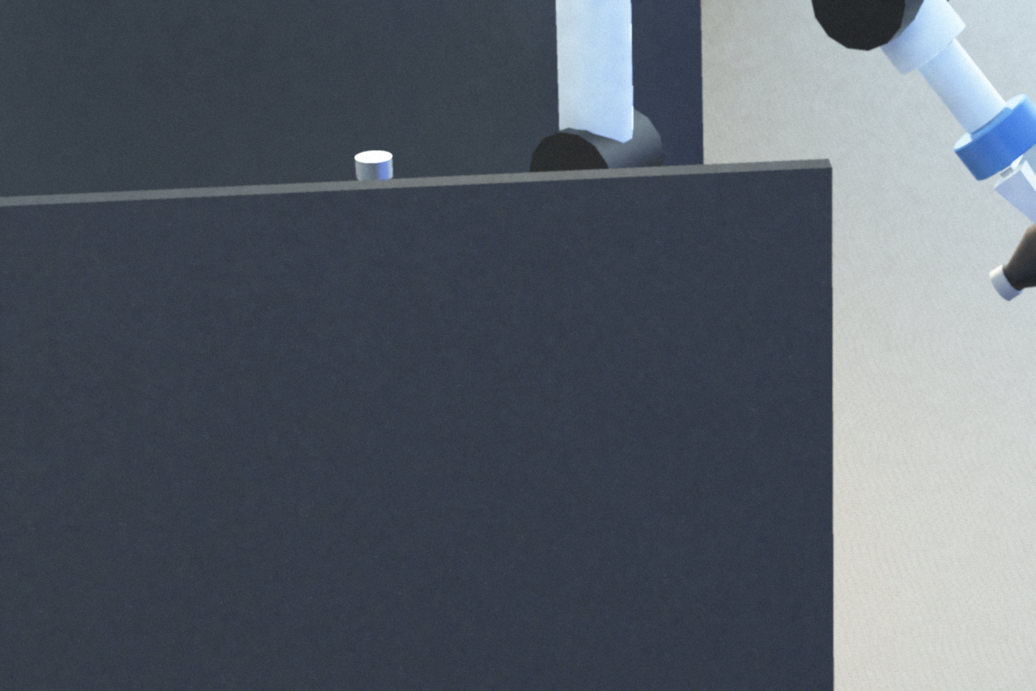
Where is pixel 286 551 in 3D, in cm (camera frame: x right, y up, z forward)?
(-16.6, -14.8, 244.3)

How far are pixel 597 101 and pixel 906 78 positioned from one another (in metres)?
3.285

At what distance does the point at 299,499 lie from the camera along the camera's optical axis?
7.968 feet

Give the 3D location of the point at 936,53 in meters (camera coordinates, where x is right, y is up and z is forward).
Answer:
(0.355, 0.248, 2.898)

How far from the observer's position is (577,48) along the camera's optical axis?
3110 millimetres

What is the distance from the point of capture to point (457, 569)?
245.3 cm

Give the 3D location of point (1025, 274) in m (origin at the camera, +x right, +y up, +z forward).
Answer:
(0.438, 0.061, 2.944)

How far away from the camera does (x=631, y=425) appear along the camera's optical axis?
2418 mm

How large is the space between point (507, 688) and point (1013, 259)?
28.18 inches

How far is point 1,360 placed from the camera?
2.382 m

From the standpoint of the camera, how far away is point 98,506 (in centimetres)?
242.5

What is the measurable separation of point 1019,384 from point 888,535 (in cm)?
56.2

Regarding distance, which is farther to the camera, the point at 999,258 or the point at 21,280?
the point at 999,258

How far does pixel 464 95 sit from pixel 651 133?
0.291 metres

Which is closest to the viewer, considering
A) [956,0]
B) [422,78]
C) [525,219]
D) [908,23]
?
[525,219]

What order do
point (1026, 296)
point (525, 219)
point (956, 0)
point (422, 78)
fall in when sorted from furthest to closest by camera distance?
point (956, 0) > point (1026, 296) > point (422, 78) > point (525, 219)

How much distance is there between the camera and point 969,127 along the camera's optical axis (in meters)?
2.914

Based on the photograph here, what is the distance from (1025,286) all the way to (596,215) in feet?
2.329

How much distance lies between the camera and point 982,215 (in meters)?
5.590

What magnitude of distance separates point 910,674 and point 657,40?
1.000 m

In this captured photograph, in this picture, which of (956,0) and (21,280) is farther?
(956,0)

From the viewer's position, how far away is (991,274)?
9.744 ft
